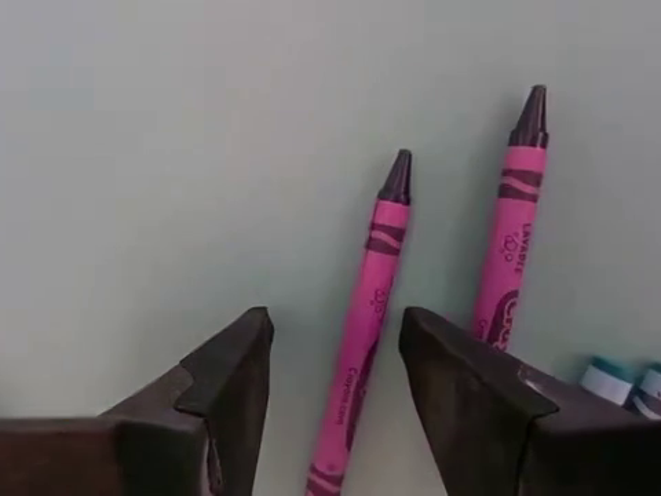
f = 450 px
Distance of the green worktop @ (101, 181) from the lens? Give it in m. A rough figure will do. 0.10 meters.
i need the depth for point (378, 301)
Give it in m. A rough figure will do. 0.10 meters.
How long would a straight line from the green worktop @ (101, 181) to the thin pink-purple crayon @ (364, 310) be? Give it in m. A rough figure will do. 0.07 meters.
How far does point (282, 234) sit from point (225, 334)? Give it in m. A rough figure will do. 0.03 meters.
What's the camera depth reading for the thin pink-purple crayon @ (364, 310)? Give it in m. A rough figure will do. 0.10 meters.
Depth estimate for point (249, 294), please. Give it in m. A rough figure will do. 0.10 meters.
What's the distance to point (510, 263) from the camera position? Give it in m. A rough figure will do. 0.09 meters.
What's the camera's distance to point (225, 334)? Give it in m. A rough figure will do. 0.09 meters.
